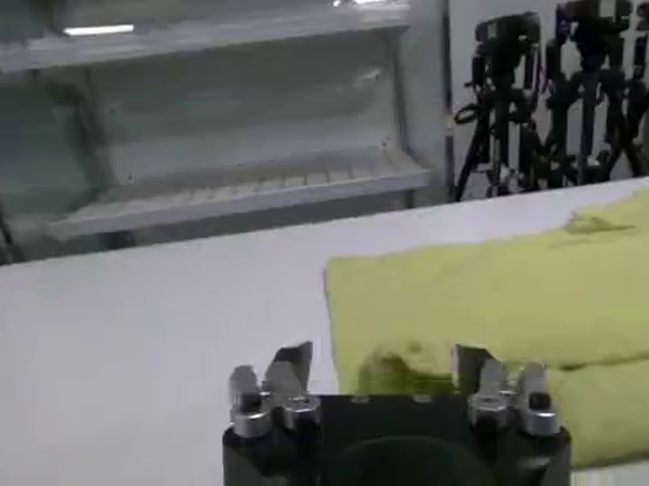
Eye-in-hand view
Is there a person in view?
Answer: No, nobody is visible.
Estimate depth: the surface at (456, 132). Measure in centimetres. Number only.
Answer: 143.1
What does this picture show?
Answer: A black gripper points over a white table with a yellow-green cloth on it, with pale shelving and black tripods in the background.
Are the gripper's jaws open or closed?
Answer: The gripper's jaws are open.
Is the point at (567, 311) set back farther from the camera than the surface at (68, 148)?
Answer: no
